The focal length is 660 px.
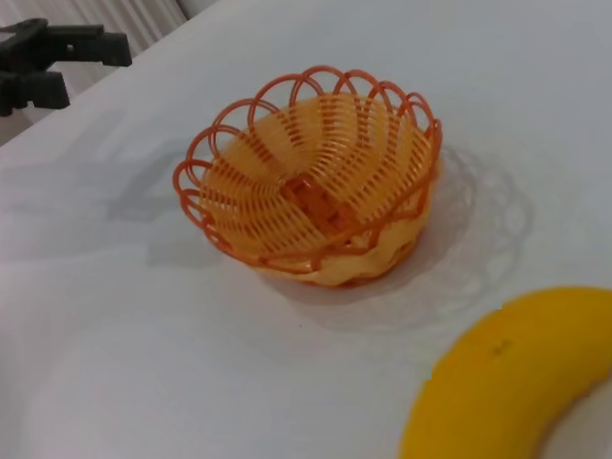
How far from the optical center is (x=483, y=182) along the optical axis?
0.325m

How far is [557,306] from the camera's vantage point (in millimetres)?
229

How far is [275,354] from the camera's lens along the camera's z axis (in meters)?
0.296

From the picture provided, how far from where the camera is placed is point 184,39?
0.726 m

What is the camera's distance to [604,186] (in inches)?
11.40

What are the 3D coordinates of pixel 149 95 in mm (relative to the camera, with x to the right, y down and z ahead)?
(-149, -128, 634)

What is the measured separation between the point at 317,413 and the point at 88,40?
271mm

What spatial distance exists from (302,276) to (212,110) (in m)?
0.280

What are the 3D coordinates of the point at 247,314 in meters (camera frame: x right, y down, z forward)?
(-0.029, 0.041, 0.325)

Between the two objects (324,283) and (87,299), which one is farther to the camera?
(87,299)

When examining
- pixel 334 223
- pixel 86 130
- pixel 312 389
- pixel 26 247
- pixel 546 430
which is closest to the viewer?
pixel 546 430

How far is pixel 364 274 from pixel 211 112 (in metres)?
0.285

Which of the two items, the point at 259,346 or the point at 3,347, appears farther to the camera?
the point at 3,347

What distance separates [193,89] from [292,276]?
13.54 inches

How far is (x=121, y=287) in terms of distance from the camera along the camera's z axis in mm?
392

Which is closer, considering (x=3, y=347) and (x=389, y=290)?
(x=389, y=290)

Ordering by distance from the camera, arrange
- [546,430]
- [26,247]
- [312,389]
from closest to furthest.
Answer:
[546,430], [312,389], [26,247]

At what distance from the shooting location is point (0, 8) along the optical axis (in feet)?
6.144

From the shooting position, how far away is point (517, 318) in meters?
0.231

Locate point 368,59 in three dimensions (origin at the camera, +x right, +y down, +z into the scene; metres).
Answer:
(0.045, -0.124, 0.487)

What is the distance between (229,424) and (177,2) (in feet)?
6.372

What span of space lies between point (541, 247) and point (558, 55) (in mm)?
156

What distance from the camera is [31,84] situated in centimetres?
35.7
